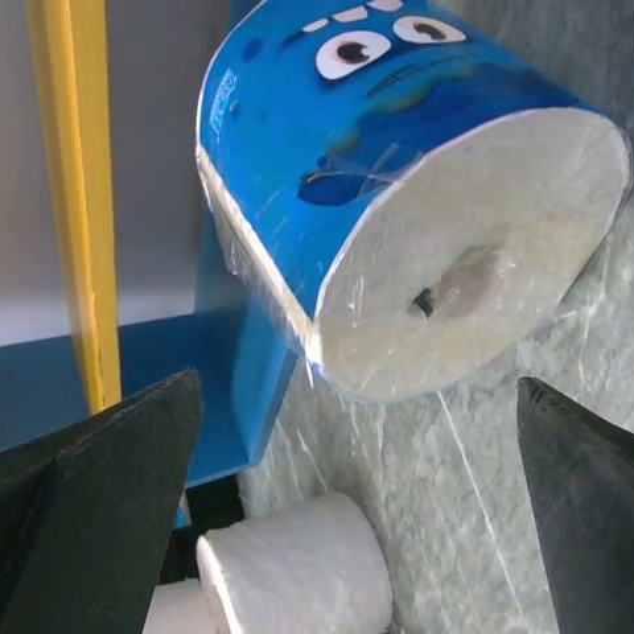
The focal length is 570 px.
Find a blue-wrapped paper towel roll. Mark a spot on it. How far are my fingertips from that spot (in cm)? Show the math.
Where the fingertips would meet: pixel (355, 386), depth ≈ 14.9 cm
Blue-wrapped paper towel roll: pixel (415, 177), depth ≈ 13.2 cm
Ahead = object depth − fingertip depth = 13.2 − 14.9 = -1.7 cm
Right of the fingertips ≈ 1.4 cm
Down from the fingertips ≈ -5.0 cm
Straight-line distance = √(ahead² + right² + down²) = √((-1.7)² + 1.4² + (-5.0)²) = 5.5 cm
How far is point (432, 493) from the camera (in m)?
0.32
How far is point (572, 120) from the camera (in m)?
0.14
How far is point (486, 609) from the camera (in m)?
0.29
